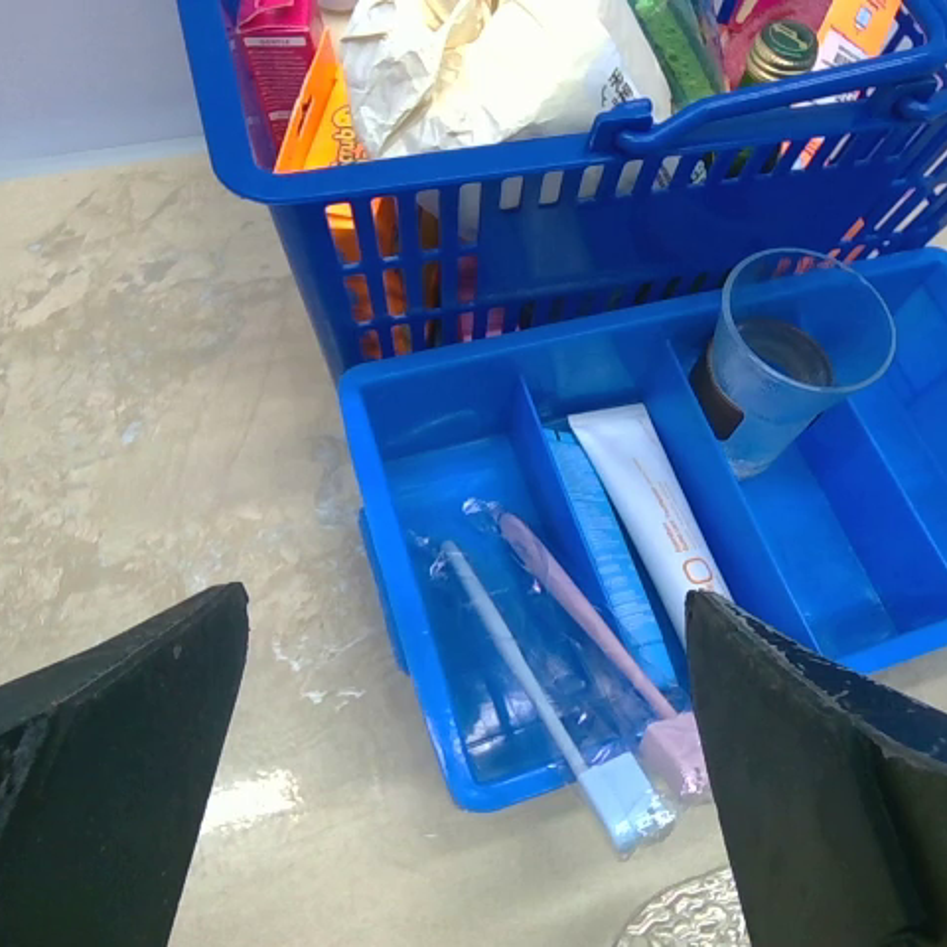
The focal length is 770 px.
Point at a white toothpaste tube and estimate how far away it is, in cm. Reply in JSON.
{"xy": [618, 438], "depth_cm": 42.7}
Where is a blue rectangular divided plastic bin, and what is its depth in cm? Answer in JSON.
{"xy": [942, 508], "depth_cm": 44.6}
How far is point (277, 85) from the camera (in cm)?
35.2
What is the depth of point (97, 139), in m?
0.505
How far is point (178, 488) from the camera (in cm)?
40.8
